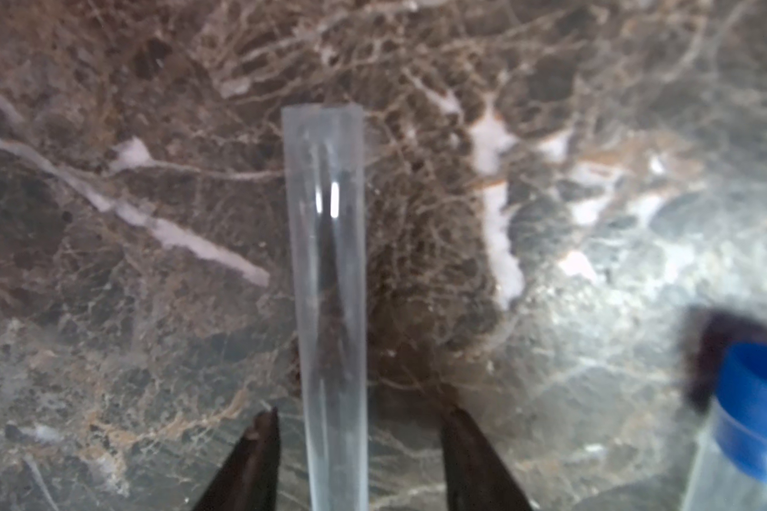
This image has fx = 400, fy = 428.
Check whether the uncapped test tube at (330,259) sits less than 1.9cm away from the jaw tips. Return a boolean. false
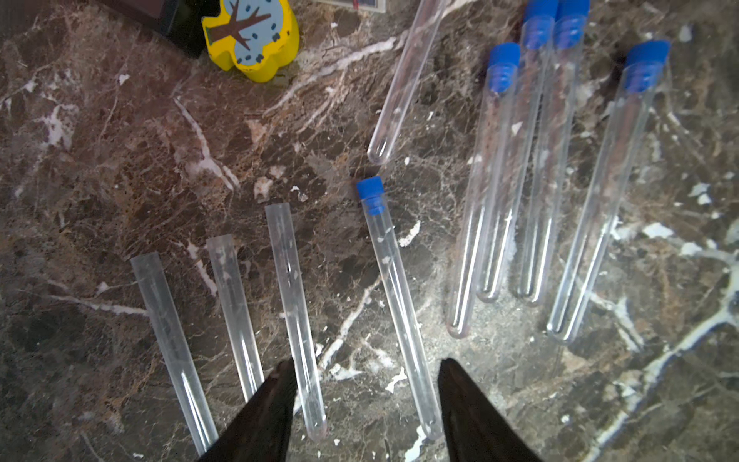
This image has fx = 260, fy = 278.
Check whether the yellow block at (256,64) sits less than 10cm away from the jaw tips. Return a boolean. false
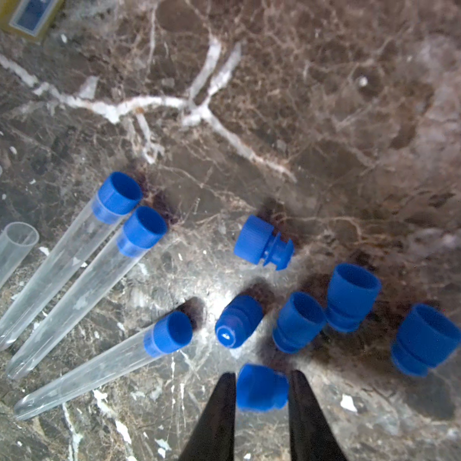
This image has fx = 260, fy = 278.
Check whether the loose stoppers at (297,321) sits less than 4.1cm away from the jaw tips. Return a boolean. true
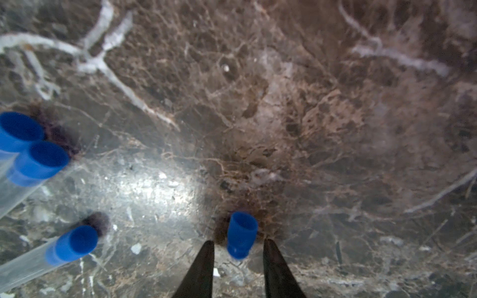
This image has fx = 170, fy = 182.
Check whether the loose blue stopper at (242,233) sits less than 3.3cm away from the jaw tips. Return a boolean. true
